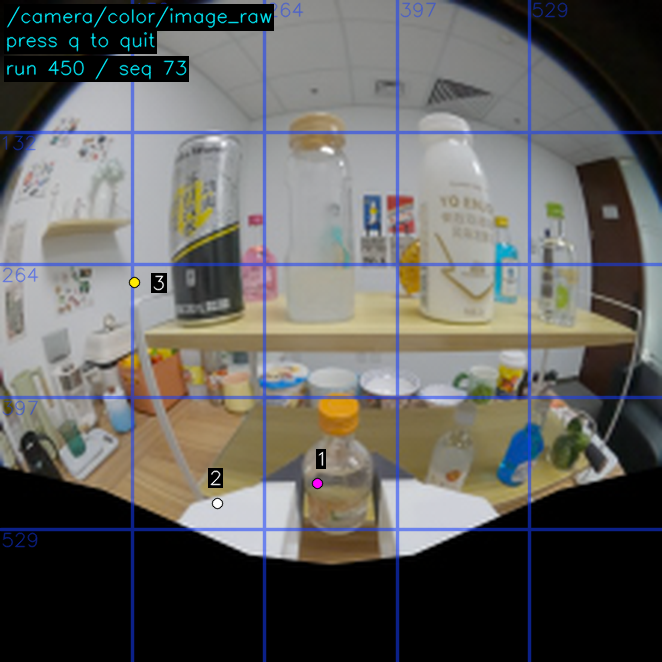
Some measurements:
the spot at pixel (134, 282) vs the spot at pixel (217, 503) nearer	The spot at pixel (217, 503)
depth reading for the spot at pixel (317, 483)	4in
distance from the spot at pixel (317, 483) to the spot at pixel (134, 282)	46in
